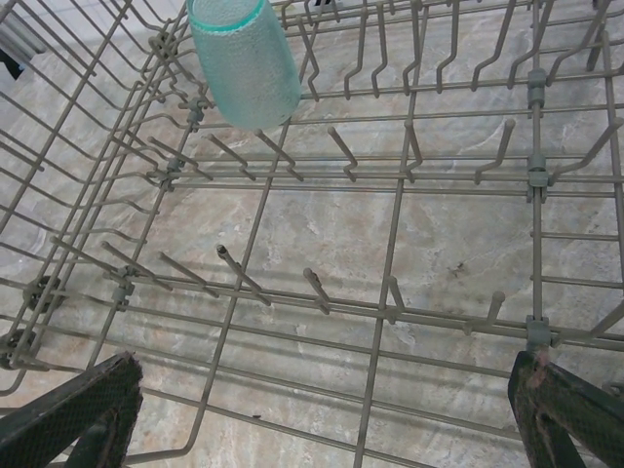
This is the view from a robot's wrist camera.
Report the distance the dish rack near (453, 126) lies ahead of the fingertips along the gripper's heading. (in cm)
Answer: about 26.8 cm
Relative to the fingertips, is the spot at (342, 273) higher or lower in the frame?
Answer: higher
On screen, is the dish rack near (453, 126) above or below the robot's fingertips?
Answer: above
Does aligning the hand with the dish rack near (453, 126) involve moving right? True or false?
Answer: true
